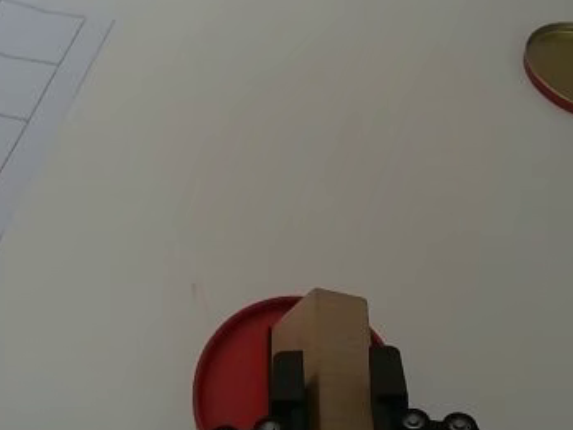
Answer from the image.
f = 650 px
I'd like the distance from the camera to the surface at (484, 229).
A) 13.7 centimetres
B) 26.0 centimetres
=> B)
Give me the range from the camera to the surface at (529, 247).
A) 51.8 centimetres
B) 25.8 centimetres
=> B)
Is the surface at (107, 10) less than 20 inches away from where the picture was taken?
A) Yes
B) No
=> A)
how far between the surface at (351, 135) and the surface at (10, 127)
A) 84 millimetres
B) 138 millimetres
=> B)
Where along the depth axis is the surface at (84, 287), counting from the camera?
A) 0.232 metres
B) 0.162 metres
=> A)
